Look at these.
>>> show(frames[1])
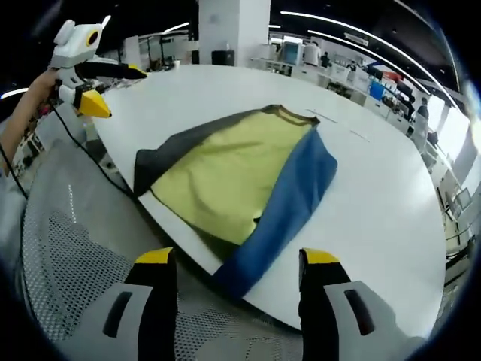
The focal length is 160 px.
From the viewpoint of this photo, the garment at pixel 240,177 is 263 millimetres away.
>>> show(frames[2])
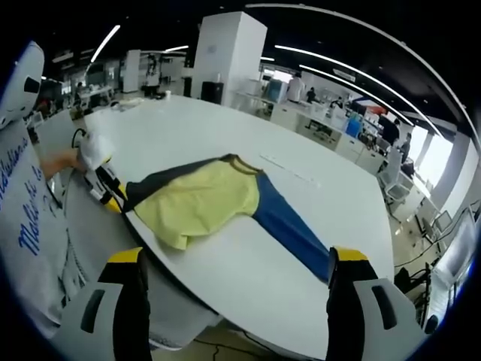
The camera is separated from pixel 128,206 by 352 millimetres.
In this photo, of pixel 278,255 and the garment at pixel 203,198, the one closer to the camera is pixel 278,255.
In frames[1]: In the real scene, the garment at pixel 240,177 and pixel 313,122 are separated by 302 millimetres, point to point.
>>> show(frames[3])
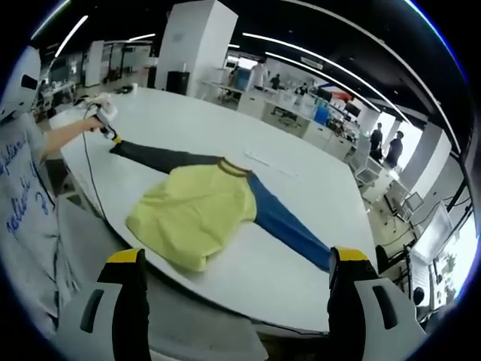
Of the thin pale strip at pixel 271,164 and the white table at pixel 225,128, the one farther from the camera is the white table.
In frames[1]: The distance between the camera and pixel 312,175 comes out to 251 millimetres.
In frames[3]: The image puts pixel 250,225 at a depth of 428 millimetres.
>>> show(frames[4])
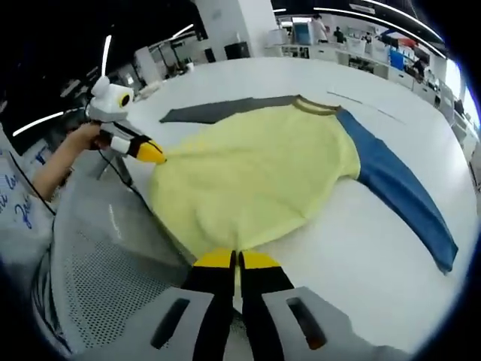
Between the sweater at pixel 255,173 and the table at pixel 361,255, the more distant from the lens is the sweater.
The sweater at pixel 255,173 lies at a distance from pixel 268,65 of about 828 millimetres.
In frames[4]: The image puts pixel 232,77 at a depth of 672 millimetres.
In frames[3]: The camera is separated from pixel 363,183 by 1839 millimetres.
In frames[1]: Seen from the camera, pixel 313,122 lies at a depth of 399 millimetres.
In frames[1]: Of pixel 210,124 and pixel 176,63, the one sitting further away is pixel 176,63.
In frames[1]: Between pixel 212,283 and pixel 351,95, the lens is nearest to pixel 212,283.
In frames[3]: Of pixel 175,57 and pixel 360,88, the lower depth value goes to pixel 175,57.
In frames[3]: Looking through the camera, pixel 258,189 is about 547 millimetres away.
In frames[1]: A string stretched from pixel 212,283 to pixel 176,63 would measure 1818 millimetres.
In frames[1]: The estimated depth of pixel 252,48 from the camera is 2163 millimetres.
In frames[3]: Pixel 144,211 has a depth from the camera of 348 millimetres.
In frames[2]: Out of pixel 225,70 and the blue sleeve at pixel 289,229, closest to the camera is the blue sleeve at pixel 289,229.
